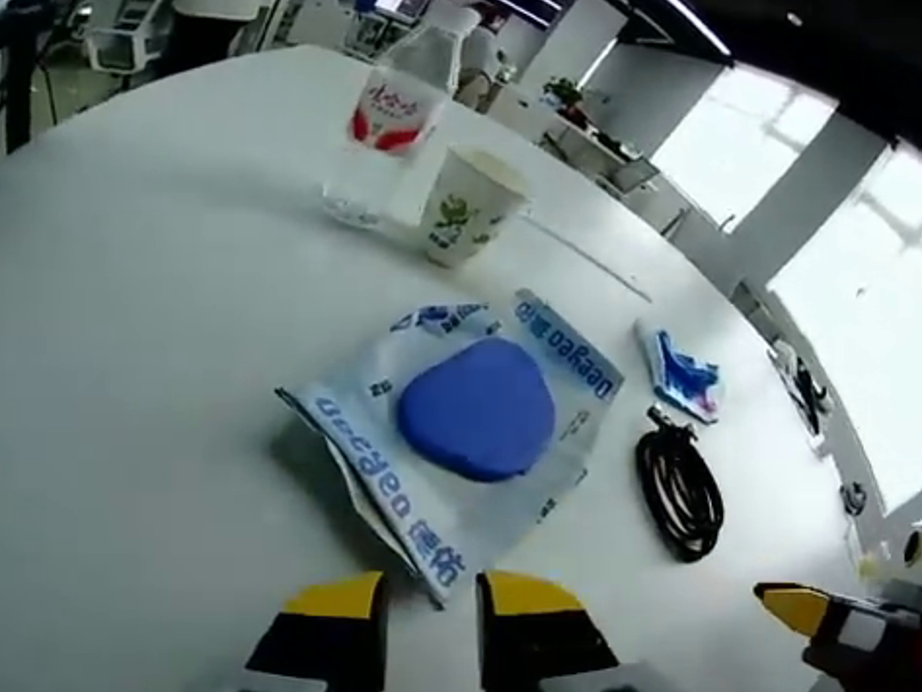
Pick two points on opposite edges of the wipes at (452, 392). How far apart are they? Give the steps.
True size ≈ 12.7 cm
Edges: (398, 320), (545, 517)
Size in the image = √((545 − 398)² + (517 − 320)²) = 246 px
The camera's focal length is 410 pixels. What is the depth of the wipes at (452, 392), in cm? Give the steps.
Depth = focal length × true size ÷ size in the image = 410 × 12.7 ÷ 246 = 21.2 cm
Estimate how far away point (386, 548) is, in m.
0.157
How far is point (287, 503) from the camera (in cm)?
14.9
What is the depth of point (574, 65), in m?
3.976
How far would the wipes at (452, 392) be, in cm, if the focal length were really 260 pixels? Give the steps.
Depth = focal length × true size ÷ size in the image = 260 × 12.7 ÷ 246 = 13.4 cm
